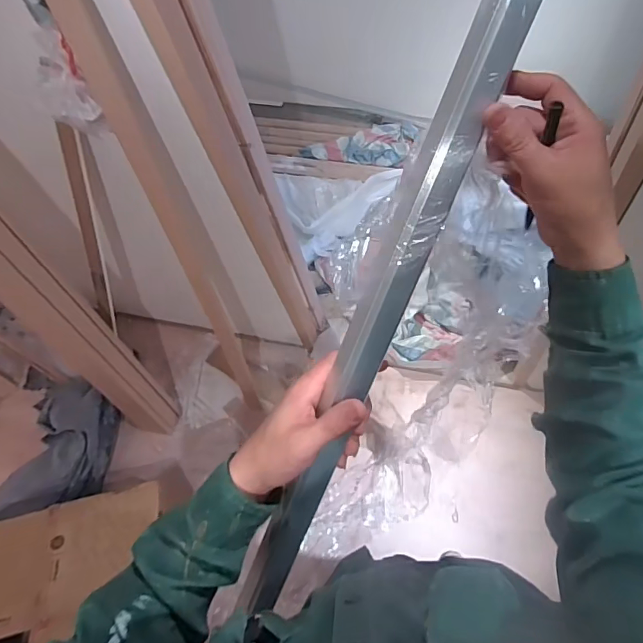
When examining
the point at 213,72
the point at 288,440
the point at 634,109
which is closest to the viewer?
the point at 288,440

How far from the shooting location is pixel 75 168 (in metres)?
0.968

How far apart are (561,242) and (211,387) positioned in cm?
147.2

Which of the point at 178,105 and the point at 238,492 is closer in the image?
the point at 238,492

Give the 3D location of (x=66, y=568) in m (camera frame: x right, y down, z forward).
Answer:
(-0.544, 0.535, 1.210)

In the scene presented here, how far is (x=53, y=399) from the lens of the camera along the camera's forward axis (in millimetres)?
1506

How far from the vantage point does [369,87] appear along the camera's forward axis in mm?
1865

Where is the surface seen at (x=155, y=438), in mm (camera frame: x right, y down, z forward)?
(-476, 335, 1542)

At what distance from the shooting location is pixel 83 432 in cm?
150.5

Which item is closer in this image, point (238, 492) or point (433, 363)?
point (238, 492)

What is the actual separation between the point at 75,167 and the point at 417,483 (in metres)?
1.165

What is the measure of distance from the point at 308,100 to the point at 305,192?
535mm

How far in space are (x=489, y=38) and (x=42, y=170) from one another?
115.2 centimetres

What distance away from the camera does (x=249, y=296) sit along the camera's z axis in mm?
1596

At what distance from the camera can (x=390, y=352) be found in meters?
1.517

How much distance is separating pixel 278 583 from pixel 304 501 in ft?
0.333

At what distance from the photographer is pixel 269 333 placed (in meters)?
1.672

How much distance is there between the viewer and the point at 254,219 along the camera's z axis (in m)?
1.063

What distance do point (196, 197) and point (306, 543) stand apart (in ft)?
3.165

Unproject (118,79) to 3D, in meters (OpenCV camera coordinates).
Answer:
(-0.317, -0.397, 0.752)

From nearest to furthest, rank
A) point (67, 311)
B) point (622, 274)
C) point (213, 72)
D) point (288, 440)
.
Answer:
1. point (622, 274)
2. point (288, 440)
3. point (213, 72)
4. point (67, 311)

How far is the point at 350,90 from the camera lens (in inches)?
75.48

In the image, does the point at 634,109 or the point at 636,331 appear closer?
the point at 636,331
